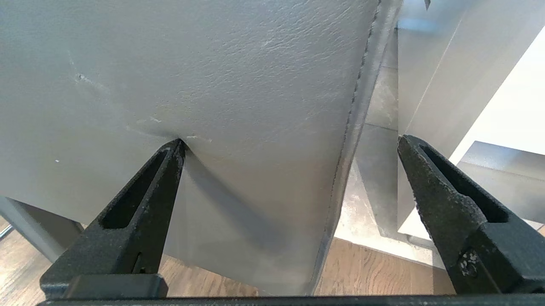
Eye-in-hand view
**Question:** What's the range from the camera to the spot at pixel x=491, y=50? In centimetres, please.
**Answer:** 44.3 centimeters.

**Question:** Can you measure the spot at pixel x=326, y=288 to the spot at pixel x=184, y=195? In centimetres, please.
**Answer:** 66.4 centimeters.

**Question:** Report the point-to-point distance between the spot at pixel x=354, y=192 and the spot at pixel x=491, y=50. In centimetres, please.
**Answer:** 58.0 centimeters.

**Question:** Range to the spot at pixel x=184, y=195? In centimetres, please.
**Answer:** 15.0 centimeters.

